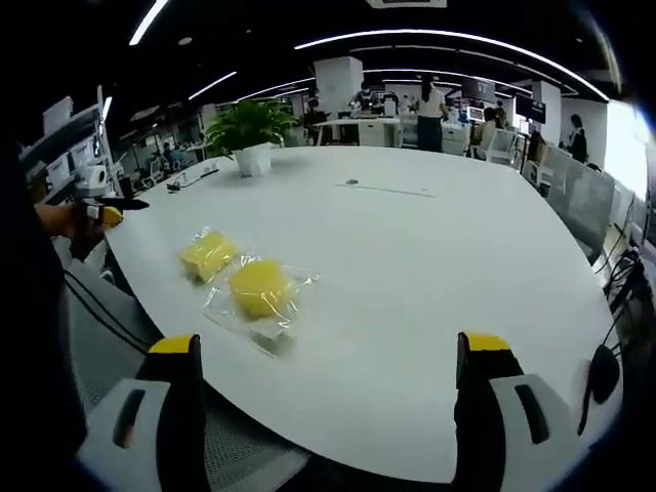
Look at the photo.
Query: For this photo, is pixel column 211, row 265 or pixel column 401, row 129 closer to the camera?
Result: Pixel column 211, row 265.
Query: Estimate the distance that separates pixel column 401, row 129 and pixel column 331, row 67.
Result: 330.7 cm.
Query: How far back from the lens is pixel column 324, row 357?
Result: 21.5 cm.
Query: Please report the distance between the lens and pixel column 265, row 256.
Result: 37.7 cm.
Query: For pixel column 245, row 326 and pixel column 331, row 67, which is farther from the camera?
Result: Pixel column 331, row 67.
